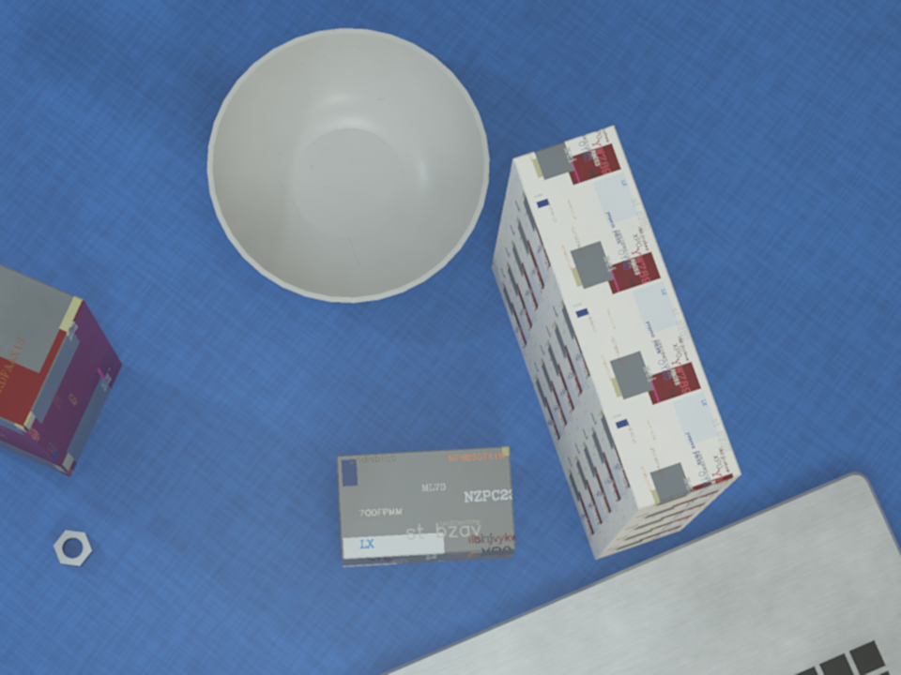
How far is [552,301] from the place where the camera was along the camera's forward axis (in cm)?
135.0

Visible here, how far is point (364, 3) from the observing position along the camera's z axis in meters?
1.61

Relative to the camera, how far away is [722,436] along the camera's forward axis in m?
1.29

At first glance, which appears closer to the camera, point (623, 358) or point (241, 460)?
point (623, 358)

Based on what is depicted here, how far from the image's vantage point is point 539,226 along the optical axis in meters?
1.31

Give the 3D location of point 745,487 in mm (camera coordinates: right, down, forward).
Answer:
(173, 88, 1564)

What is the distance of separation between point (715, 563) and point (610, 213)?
0.31 m

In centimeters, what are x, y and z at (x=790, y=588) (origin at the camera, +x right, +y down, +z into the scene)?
(19.6, 14.5, 154.2)

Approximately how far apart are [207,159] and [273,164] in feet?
0.19

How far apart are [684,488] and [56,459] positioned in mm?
385

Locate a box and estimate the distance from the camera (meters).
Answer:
(425,506), 1.503 meters

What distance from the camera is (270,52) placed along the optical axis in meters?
1.55

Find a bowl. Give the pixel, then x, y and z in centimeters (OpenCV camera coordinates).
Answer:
(348,165), at (-6.1, -10.2, 158.7)

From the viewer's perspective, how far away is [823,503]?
1.55 m

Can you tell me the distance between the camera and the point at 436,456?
59.38 inches

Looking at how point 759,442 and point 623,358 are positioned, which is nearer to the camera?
point 623,358

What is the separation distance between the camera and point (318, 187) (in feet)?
5.20

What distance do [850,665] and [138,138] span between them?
520mm
